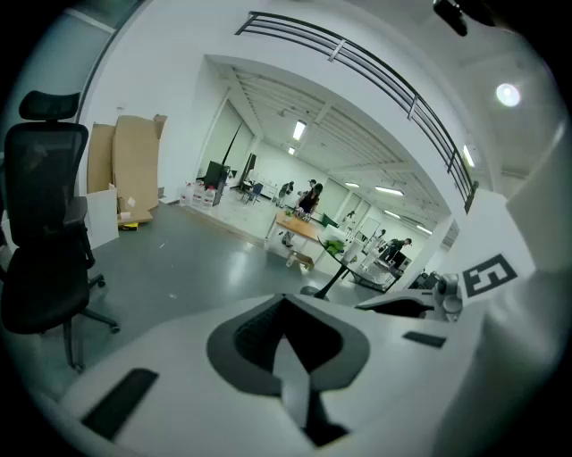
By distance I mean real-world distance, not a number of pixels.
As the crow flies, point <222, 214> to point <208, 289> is 216.3 cm.
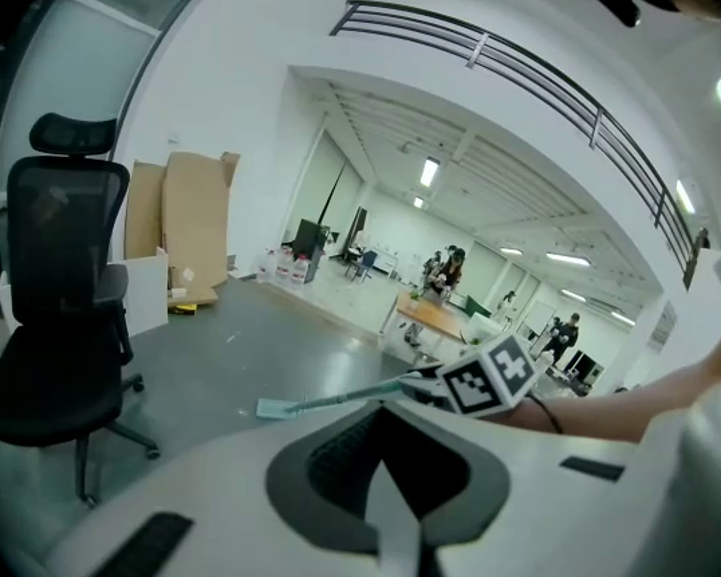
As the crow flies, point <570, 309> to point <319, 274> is 689.2 cm.
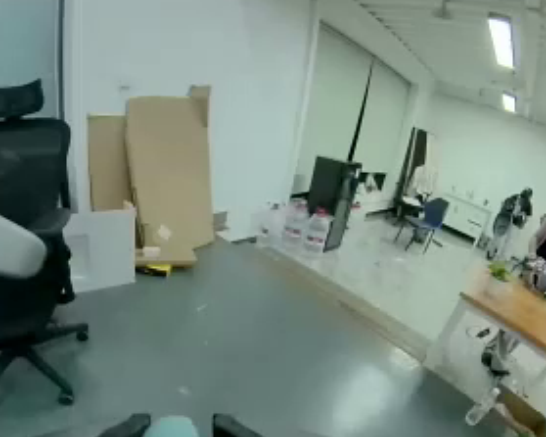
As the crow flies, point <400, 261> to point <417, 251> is 72.4 cm.
